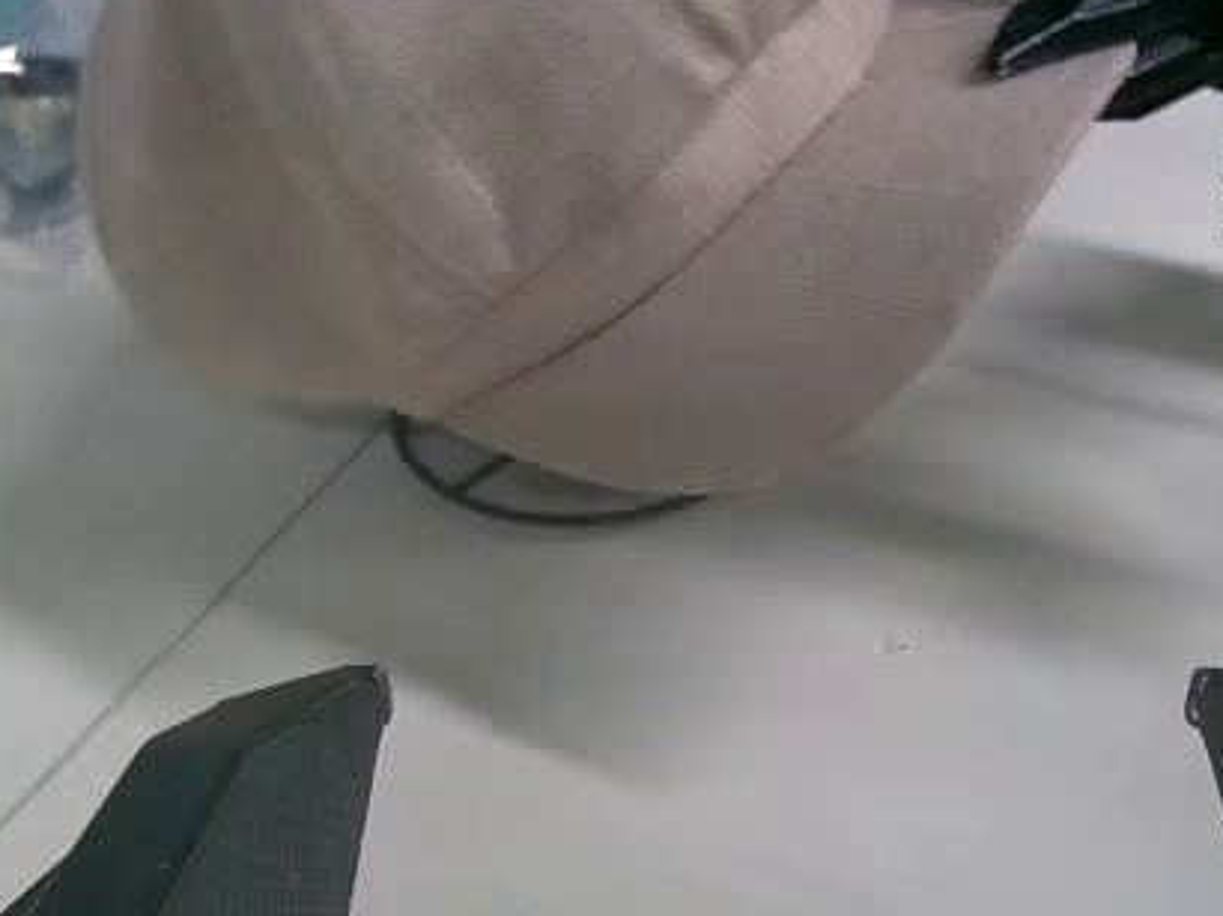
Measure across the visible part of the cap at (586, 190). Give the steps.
Physical size ≈ 19.9 cm
Opposite edges: (90, 190), (1045, 190)
Apparent size = 1045 - 90 = 955 px
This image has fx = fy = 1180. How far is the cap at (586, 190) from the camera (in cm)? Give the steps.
Distance = focal length × physical size / apparent size = 1180 × 19.9 / 955 = 24.6 cm
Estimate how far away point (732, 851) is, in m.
0.26
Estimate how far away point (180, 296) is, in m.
0.26
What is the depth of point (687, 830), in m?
0.27
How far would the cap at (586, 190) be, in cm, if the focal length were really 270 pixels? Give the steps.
Distance = focal length × physical size / apparent size = 270 × 19.9 / 955 = 5.6 cm
